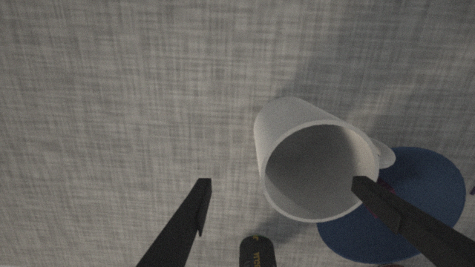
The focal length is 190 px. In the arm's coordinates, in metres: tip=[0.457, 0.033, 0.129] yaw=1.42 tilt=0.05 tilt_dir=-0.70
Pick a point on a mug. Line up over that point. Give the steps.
Mug: at (312, 159)
Going straight down, the gripper lands at: (263, 127)
Gap right in the picture ~ 0.055 m
Gap up in the picture ~ -0.032 m
Picture right, in the arm's axes = (cos(yaw), sin(yaw)) = (cos(1.42), sin(1.42)) = (0.150, 0.989)
Picture up, in the arm's axes = (-sin(yaw), cos(yaw)) = (-0.989, 0.150)
Move = gap right * picture right + gap up * picture up = 0.055 * (0.150, 0.989) + (-0.032) * (-0.989, 0.150) = (0.040, 0.050) m
New position = tip + move = (0.457, 0.033) + (0.040, 0.050) = (0.497, 0.083) m
Length of the move = sqrt(0.040**2 + 0.050**2) = 0.064 m
Lined up already (within 0.02 m)? 0.064 >= 0.02, so no
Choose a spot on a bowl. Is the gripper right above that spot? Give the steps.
Bowl: at (412, 184)
Going straight down, the gripper lands at: (263, 127)
Gap right in the picture ~ 0.194 m
Gap up in the picture ~ -0.078 m
Picture right, in the arm's axes = (cos(yaw), sin(yaw)) = (cos(1.42), sin(1.42)) = (0.150, 0.989)
Picture up, in the arm's axes = (-sin(yaw), cos(yaw)) = (-0.989, 0.150)
Move = gap right * picture right + gap up * picture up = 0.194 * (0.150, 0.989) + (-0.078) * (-0.989, 0.150) = (0.106, 0.180) m
New position = tip + move = (0.457, 0.033) + (0.106, 0.180) = (0.563, 0.213) m
Length of the move = sqrt(0.106**2 + 0.180**2) = 0.209 m
Lined up (within 0.02 m)? 0.209 >= 0.02, so no
